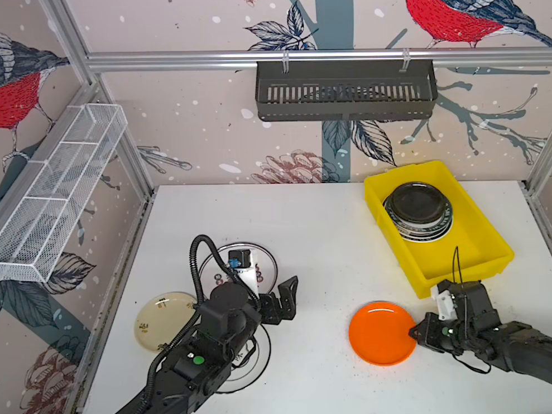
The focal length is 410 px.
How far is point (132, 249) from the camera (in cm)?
116.4
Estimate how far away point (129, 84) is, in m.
1.03
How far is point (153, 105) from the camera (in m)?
1.08
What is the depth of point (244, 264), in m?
0.69
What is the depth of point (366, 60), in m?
0.99
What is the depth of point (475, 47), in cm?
97.6
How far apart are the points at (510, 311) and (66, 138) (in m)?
1.07
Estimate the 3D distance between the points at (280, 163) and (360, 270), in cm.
42.5
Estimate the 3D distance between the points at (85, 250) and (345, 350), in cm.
67.2
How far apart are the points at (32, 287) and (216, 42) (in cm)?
65.8
